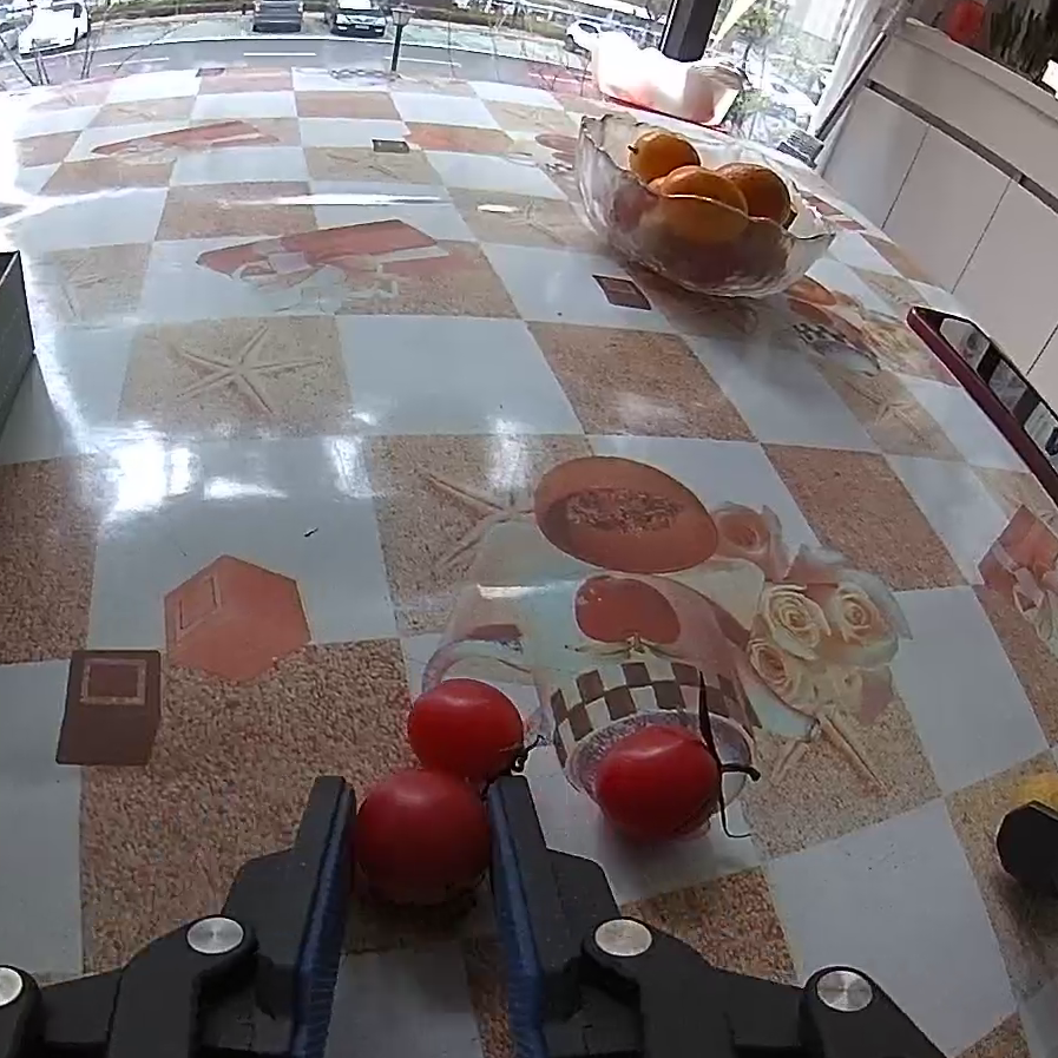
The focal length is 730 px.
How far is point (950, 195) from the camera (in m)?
1.167
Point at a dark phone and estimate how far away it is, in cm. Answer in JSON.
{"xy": [993, 378], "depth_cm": 29.8}
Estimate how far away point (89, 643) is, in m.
0.141
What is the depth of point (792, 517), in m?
0.200
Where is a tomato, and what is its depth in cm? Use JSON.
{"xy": [462, 729], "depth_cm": 12.4}
